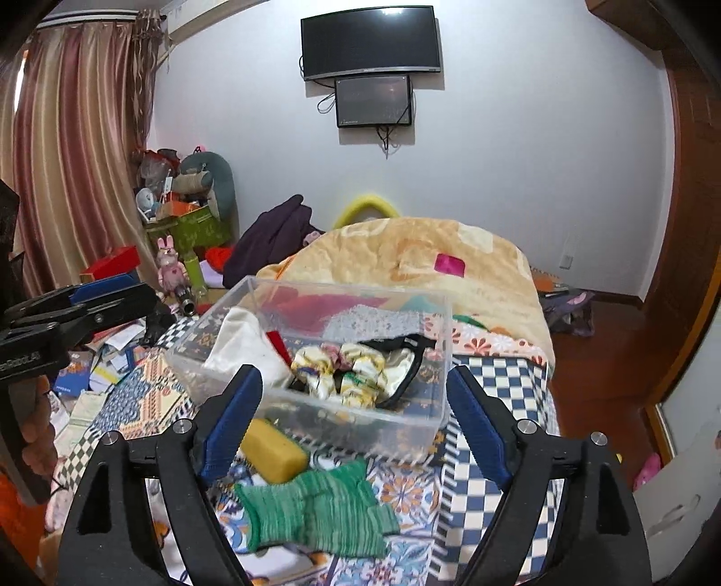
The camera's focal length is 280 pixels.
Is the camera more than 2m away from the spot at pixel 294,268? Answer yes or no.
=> no
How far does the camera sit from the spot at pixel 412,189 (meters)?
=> approximately 1.452m
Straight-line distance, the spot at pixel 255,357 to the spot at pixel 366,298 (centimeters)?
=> approximately 13.7cm
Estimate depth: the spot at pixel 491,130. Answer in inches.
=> approximately 45.4in
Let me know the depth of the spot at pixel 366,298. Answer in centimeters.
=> approximately 31.5cm
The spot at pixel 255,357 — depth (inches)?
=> approximately 9.9in
